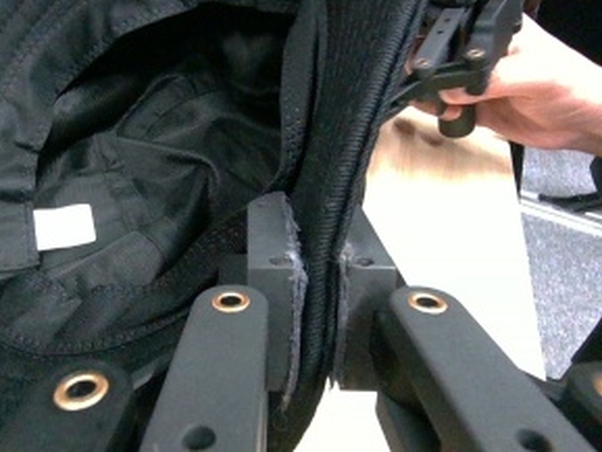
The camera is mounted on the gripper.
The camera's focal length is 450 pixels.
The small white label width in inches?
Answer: approximately 1 inch
